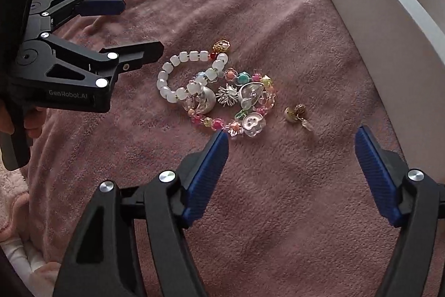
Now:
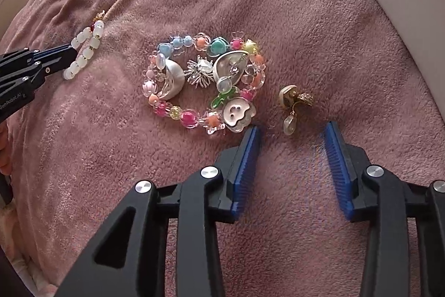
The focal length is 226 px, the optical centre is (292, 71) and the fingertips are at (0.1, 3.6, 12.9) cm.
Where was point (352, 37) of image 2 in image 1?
[338, 77]
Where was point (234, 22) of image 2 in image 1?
[253, 62]
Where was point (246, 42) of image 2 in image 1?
[263, 77]
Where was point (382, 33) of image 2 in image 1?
[361, 76]
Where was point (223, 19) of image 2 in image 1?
[246, 59]
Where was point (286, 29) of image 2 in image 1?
[291, 70]
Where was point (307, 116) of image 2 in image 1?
[303, 128]
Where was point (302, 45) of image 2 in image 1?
[302, 81]
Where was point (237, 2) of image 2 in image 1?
[257, 47]
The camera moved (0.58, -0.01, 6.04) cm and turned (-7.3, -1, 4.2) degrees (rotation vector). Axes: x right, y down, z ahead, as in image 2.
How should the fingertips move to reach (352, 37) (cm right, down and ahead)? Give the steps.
Same point in image 1: (338, 77)
Lens distortion: too large to triangulate
Depth ~ 14.0 cm
Right of the camera = (x - centre x) * depth / focal length = (352 - 292) * 14.0 / 226 = 3.7 cm
Down from the camera = (y - centre y) * depth / focal length = (37 - 71) * 14.0 / 226 = -2.1 cm
Offset = (right, down, depth) - fingertips = (3.7, -2.1, 14.0) - (0.1, 3.6, 12.9) = (3.6, -5.7, 1.1) cm
Is that point where the fingertips would close? no
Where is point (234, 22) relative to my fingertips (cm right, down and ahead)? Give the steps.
Same point in image 1: (253, 62)
Lens distortion: too large to triangulate
Depth ~ 14.4 cm
Right of the camera ~ -3.9 cm
Down from the camera ~ -3.3 cm
Offset = (right, down, depth) - fingertips = (-3.9, -3.3, 14.4) - (0.1, 3.6, 12.9) = (-4.0, -6.9, 1.5) cm
Is that point where the fingertips would close? no
